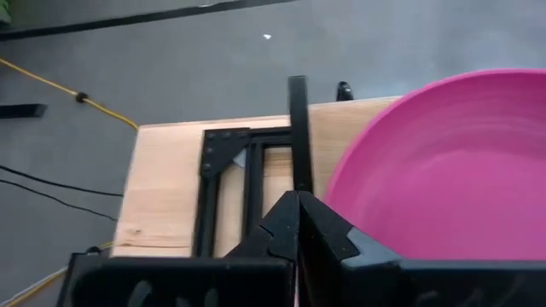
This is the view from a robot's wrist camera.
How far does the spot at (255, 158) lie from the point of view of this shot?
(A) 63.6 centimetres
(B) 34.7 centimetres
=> (B)
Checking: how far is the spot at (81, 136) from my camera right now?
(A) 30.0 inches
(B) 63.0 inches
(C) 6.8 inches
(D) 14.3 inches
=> (B)
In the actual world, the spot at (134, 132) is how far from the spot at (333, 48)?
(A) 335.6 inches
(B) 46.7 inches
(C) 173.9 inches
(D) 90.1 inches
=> (B)
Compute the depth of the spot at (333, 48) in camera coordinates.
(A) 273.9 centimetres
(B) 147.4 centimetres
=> (B)
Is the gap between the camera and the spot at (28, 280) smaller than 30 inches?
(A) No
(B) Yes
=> (A)
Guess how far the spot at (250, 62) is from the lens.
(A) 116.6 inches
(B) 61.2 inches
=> (B)
